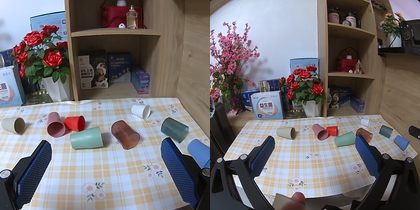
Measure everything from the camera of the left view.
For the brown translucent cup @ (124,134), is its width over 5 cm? Yep
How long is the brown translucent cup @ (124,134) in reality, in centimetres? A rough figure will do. Looks like 11 cm.
